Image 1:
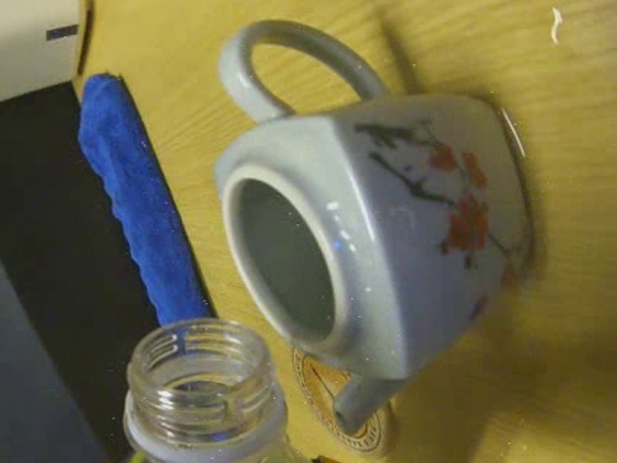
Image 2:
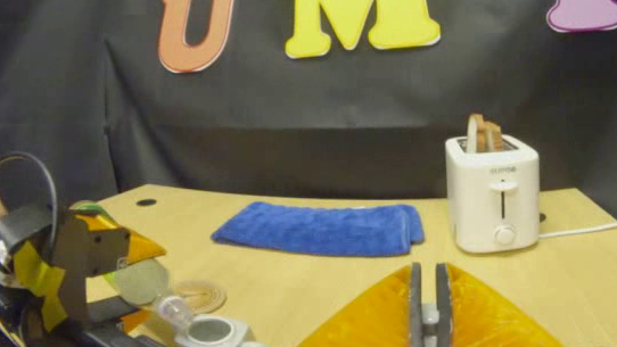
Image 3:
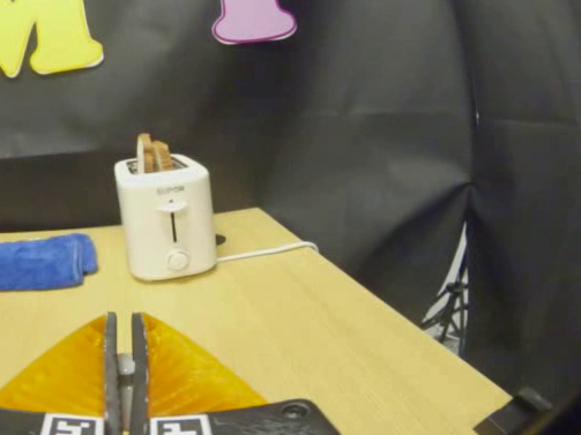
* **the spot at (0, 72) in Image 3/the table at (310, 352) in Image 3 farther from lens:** spot at (0, 72) in Image 3
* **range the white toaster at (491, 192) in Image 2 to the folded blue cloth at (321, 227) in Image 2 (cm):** 31
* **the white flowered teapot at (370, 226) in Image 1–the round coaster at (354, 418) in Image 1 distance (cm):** 7
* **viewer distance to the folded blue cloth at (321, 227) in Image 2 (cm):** 64
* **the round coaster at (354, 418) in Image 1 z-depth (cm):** 12
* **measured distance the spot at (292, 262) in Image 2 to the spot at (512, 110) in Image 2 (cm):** 50
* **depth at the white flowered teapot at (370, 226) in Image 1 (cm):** 8
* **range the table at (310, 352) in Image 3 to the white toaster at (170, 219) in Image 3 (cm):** 26
